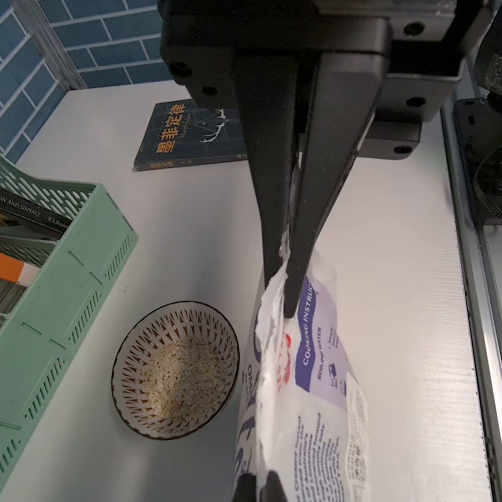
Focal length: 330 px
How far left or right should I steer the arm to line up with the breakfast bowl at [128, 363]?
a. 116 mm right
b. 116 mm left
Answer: b
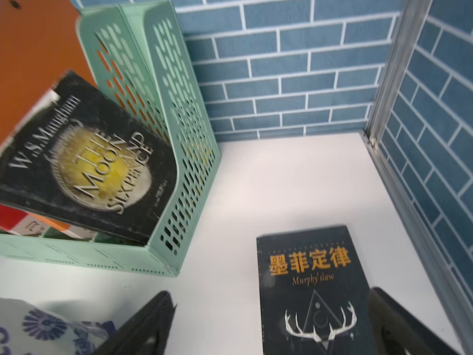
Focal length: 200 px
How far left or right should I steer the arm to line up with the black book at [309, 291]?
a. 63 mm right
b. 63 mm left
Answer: a
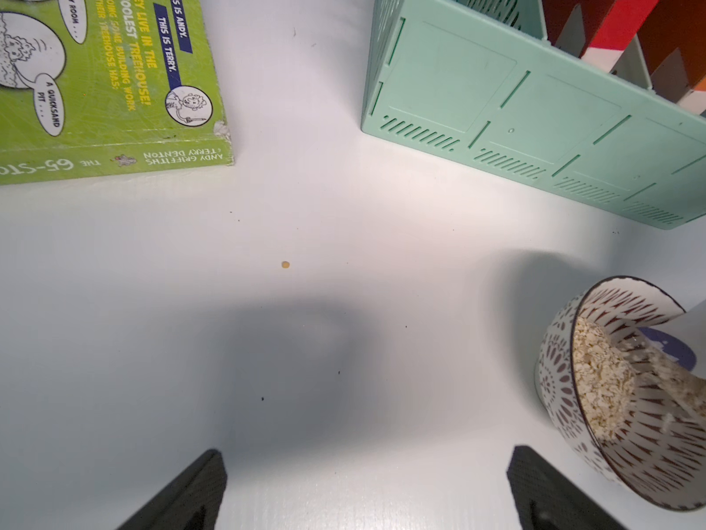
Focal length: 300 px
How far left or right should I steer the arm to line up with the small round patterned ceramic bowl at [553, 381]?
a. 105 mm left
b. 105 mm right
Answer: b
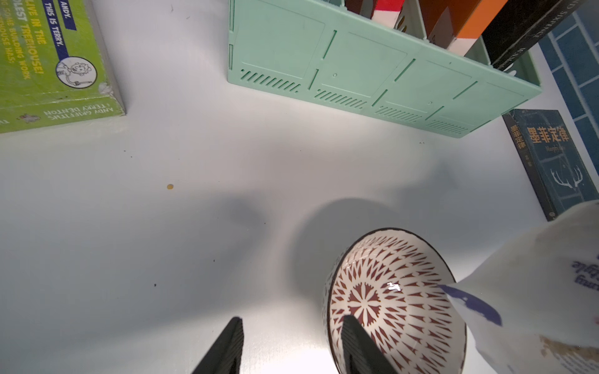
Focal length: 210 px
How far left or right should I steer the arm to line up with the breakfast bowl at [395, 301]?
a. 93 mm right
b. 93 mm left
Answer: a
